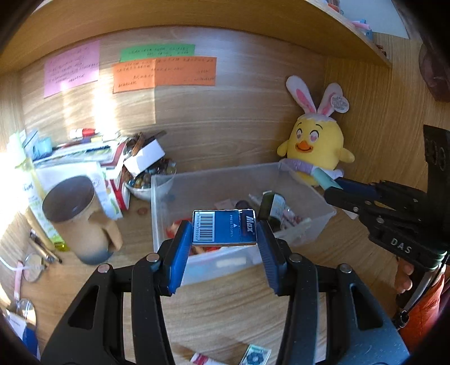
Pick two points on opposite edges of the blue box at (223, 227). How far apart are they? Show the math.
Physical size ~ 2.7 cm
Opposite edges: (223, 209), (224, 246)
Size in pixels = sqrt((224 - 223)**2 + (246 - 209)**2) = 37 px
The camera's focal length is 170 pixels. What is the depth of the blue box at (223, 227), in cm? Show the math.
Distance = focal length * physical size / size in pixels = 170 * 2.7 / 37 = 12.4 cm
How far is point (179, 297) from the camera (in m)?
0.182
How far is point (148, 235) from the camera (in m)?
0.260
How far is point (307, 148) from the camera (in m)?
0.355
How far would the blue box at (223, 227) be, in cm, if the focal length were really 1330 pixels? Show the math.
Distance = focal length * physical size / size in pixels = 1330 * 2.7 / 37 = 97.1 cm
